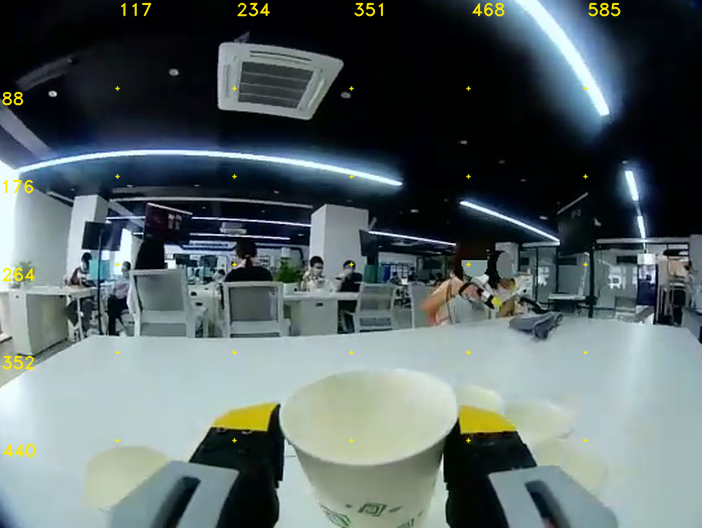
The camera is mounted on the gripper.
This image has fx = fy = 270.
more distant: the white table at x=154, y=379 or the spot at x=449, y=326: The spot at x=449, y=326
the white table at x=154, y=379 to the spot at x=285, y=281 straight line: 276 cm
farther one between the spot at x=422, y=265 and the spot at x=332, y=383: The spot at x=422, y=265
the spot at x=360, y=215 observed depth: 605 cm
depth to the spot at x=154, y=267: 142 cm
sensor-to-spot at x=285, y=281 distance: 312 cm
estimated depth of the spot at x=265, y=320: 191 cm
